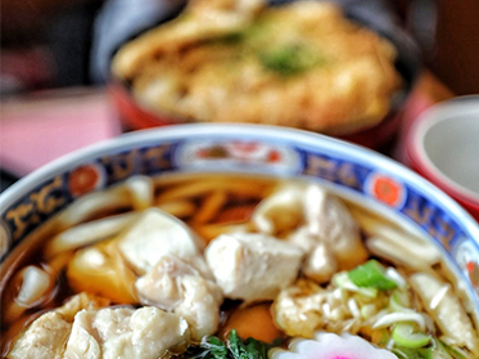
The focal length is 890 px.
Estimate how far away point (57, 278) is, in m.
0.32
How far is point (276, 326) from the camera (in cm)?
30.7
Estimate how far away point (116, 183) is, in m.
0.35
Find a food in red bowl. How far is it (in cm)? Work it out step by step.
Position in the image: (262, 67)
Opposite edges: (113, 59), (411, 72)
Size in pixels = √((411 − 113)² + (72 − 59)²) = 298 px
Real size ≈ 15.3 cm
Distance = focal length × real size / size in pixels = 890 × 15.3 / 298 = 45.7 cm
